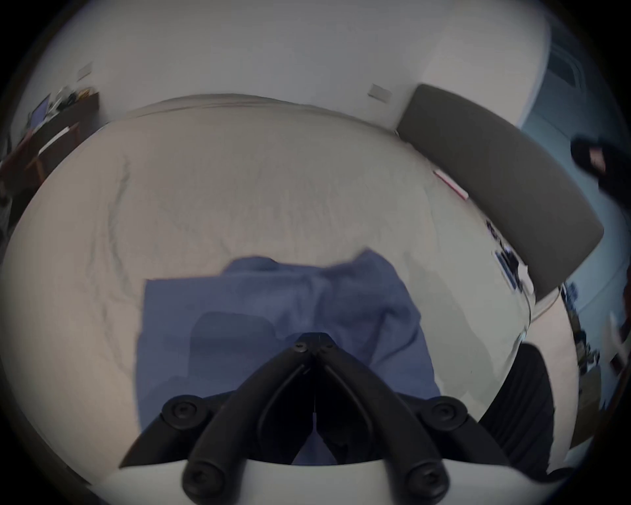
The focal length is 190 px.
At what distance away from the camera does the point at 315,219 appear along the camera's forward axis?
0.26m

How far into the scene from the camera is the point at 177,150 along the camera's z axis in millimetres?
307

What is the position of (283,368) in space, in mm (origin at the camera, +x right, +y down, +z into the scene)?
(-14, 50, 71)

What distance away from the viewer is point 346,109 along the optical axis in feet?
3.42

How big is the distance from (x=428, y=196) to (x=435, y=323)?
37.0 cm

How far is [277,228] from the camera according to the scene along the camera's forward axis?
0.23 meters

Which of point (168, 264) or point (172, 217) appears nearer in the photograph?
point (168, 264)

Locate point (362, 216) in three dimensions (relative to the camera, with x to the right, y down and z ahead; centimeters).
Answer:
(7.6, -6.0, 29.1)

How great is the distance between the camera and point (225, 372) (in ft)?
0.40

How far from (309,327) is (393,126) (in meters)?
1.63

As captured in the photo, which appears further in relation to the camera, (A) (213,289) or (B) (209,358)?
(A) (213,289)

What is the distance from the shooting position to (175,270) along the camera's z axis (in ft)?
0.53

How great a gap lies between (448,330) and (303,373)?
230 millimetres

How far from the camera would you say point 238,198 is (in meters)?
0.25

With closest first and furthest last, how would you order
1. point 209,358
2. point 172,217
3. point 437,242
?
1. point 209,358
2. point 172,217
3. point 437,242

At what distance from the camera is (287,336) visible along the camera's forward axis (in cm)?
15.5

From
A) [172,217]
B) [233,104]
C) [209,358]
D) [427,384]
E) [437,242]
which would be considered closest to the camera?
[209,358]

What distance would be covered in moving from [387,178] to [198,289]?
45.7 cm

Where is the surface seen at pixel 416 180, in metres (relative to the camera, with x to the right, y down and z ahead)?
(0.306, -0.221, 0.485)

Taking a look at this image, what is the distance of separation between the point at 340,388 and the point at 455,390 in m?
0.23

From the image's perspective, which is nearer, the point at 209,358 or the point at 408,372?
the point at 209,358

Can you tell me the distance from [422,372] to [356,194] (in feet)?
0.98

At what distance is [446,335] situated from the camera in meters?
0.20
